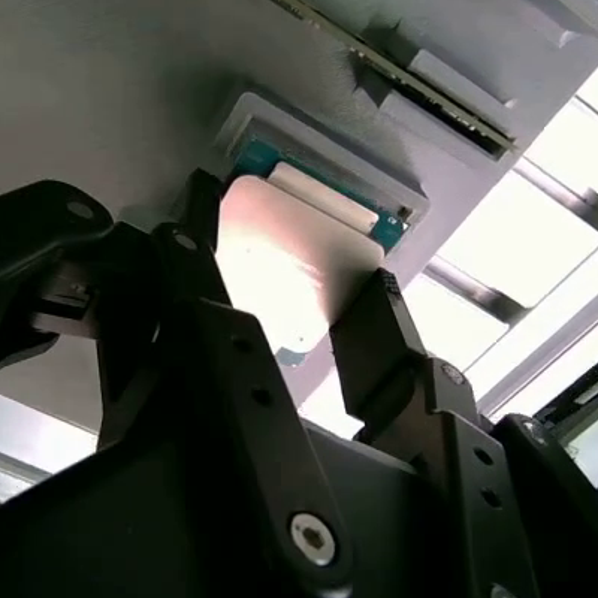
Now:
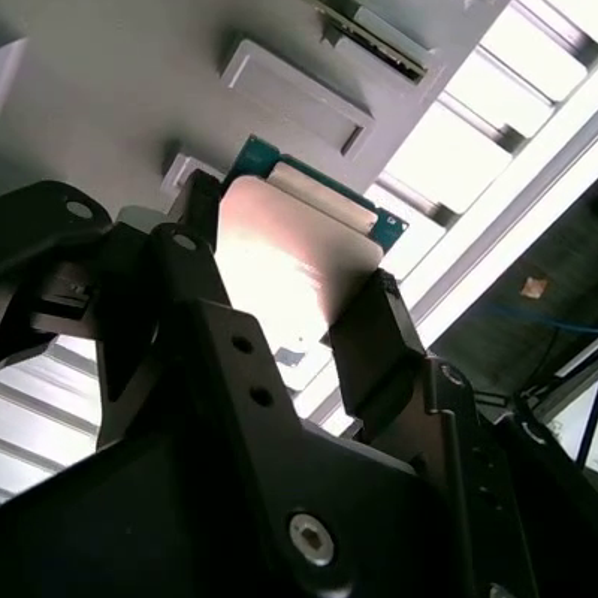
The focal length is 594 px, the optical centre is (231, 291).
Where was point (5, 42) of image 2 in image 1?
out of view
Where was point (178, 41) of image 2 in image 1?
[152, 90]
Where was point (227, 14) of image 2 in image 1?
[222, 55]
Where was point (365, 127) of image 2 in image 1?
[414, 210]
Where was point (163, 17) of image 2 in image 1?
[130, 57]
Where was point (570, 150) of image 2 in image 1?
out of view
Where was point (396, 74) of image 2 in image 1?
[470, 145]
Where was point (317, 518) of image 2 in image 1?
on the gripper
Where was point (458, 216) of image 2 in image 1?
[526, 309]
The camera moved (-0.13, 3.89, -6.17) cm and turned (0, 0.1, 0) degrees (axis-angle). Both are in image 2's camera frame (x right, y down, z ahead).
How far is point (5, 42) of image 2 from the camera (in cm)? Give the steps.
Match in image 1: out of view, so can't triangulate
Depth by eye ≈ 20.4 cm
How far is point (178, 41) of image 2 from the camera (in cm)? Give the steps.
Match in image 1: (152, 90)
Lens distortion: small
Corrected for the turn = (152, 90) rotated by (0, -0.1, 0) degrees = (151, 90)
Disparity in y = 90 - 41 = 49 px
Pixels from centre = 90 - 291 = -201 px
Depth = (focal length × move down - pixels from centre × move ahead) / disparity = (594 × 3.89 - (-201) × (-6.17)) / 49 = (2310.66 - 1240.17) / 49 = 1070.49 / 49 = 21.8 cm
